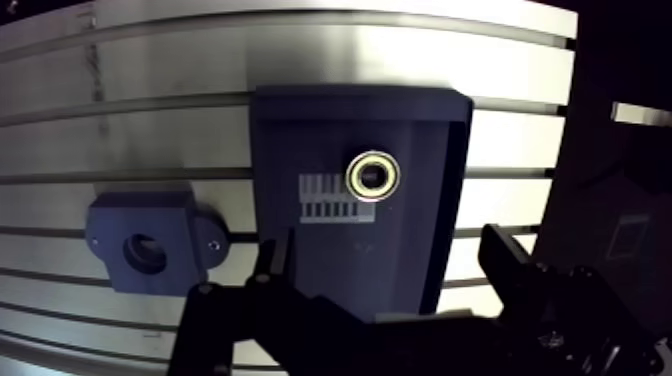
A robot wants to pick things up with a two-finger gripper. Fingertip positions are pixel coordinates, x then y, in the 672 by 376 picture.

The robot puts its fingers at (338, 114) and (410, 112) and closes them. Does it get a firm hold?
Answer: No

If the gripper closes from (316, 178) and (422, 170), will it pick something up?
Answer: Yes

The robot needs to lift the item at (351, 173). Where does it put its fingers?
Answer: [[330, 187], [411, 156]]

